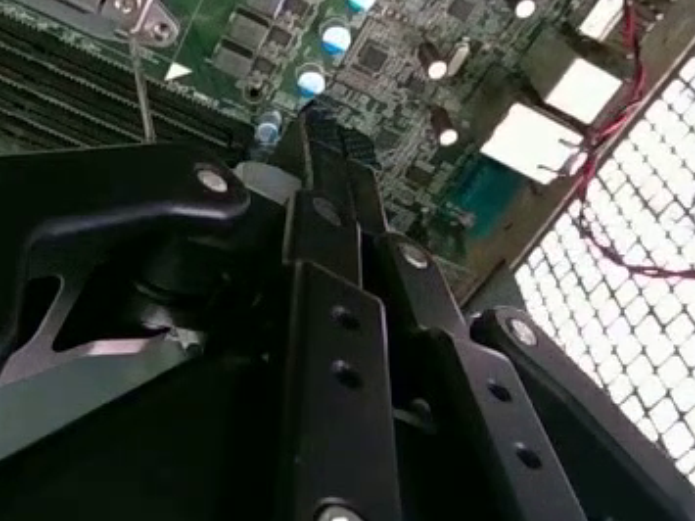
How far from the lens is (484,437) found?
0.086 metres

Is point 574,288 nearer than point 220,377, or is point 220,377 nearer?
point 220,377

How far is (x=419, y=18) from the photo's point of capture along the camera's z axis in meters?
0.220

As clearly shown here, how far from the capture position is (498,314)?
0.122m

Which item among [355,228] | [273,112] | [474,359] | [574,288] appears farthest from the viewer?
[273,112]

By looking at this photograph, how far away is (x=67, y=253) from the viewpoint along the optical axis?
8.9 cm

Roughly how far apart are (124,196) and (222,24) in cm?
13.4

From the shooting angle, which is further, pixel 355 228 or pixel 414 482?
pixel 355 228

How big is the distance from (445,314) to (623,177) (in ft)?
0.345

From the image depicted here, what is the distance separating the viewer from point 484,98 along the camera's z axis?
0.229 metres

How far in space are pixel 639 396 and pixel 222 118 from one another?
137 mm

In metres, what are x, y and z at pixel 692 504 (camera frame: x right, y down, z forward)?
(0.040, 0.028, 0.097)

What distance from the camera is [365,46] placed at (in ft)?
0.733

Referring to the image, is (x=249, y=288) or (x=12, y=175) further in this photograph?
(x=249, y=288)

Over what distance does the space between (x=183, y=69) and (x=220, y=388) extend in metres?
0.161

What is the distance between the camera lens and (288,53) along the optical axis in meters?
0.223

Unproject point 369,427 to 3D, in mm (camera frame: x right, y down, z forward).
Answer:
(2, 16, 77)

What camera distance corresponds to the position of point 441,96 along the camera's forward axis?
0.234 metres

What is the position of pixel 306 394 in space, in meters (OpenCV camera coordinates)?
(-0.004, 0.013, 0.077)

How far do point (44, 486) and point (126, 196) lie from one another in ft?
0.143

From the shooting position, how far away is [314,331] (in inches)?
3.41

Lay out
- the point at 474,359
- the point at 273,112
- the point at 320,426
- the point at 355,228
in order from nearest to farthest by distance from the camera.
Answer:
the point at 320,426 → the point at 474,359 → the point at 355,228 → the point at 273,112

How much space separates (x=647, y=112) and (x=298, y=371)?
0.152 metres
